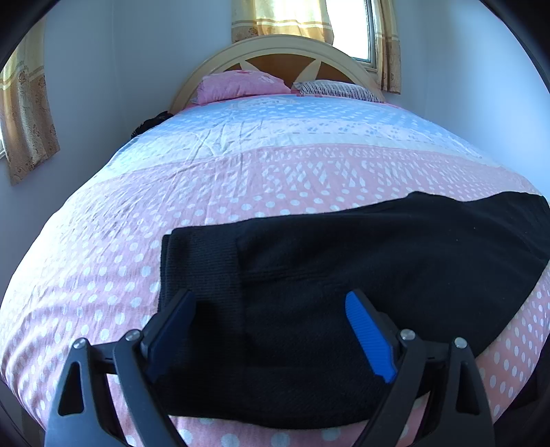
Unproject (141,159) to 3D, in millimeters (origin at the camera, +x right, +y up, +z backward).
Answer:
(-276, 164, -376)

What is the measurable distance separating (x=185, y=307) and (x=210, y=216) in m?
0.120

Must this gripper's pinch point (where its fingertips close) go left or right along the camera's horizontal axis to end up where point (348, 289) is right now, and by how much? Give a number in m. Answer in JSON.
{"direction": "right", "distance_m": 0.048}

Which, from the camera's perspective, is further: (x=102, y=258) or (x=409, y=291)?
(x=102, y=258)

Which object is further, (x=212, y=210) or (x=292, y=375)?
(x=212, y=210)

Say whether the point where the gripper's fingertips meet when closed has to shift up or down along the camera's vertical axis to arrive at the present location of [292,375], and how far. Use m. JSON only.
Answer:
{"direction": "down", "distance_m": 0.032}

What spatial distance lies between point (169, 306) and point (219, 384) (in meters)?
0.045

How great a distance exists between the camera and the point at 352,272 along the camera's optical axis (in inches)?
4.87

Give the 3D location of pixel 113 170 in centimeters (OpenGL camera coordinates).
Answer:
(-34.3, 14.2, -35.7)

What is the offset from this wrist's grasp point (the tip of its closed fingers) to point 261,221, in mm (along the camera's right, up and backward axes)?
(-5, 44, -15)

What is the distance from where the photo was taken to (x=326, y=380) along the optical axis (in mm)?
79

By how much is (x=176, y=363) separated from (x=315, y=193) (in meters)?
0.201

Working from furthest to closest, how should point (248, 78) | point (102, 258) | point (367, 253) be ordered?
point (248, 78)
point (102, 258)
point (367, 253)

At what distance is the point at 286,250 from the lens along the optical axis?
131 mm

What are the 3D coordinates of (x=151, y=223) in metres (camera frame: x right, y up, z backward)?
(-0.123, 0.011, -0.196)

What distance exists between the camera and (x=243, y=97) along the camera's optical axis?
3.550ft

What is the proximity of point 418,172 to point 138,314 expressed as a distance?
1.295ft

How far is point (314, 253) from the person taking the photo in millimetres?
132

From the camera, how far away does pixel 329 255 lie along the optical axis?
132mm

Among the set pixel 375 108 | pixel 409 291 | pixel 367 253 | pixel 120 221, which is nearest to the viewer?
pixel 409 291

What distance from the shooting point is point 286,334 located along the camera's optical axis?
0.099 meters

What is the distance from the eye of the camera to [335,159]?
28.9 cm

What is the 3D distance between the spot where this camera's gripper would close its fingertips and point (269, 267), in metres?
0.015

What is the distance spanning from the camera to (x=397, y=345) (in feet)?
0.192

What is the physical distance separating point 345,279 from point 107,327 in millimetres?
169

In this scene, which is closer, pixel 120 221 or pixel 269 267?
pixel 269 267

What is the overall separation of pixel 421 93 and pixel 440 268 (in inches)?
96.12
